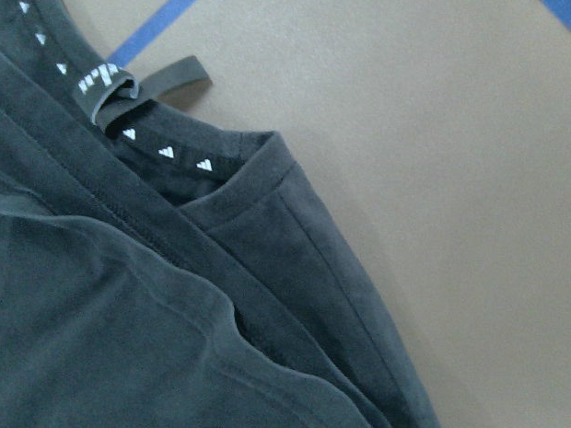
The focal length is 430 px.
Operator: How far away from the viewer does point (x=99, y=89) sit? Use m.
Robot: It's 0.196 metres away.
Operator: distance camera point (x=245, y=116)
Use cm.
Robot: I'd say 20.0 centimetres.
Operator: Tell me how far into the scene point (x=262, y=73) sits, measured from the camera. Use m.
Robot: 0.199 metres or so.
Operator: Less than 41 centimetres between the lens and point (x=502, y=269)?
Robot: Yes
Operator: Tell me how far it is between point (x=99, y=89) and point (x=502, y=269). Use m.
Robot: roughly 0.195 metres
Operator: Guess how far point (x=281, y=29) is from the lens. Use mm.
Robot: About 199 millimetres from the camera.
